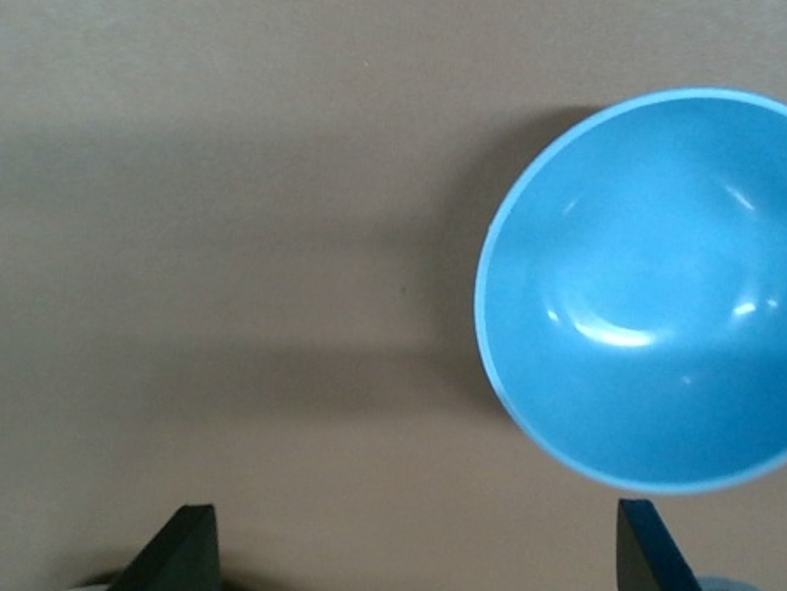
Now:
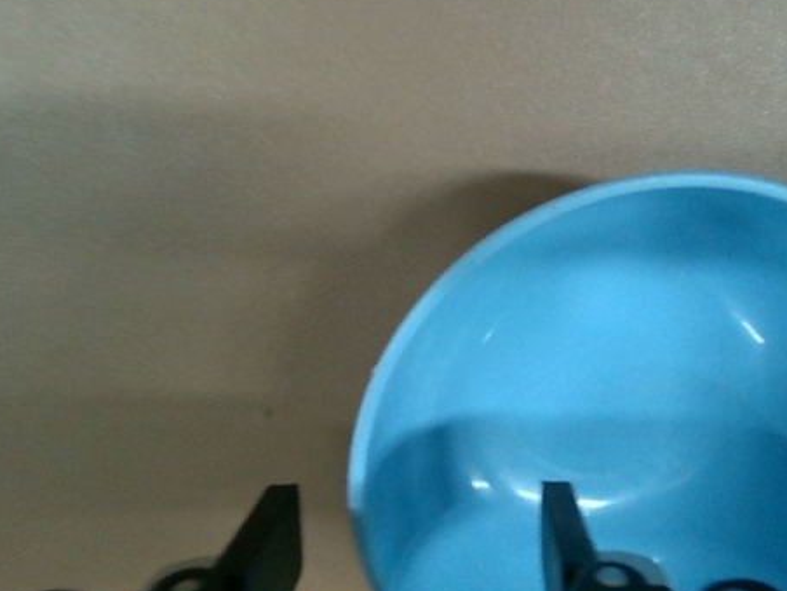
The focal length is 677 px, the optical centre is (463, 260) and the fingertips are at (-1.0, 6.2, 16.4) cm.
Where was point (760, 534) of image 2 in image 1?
[758, 349]
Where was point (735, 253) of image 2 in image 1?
[731, 148]
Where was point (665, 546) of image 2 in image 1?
[690, 366]
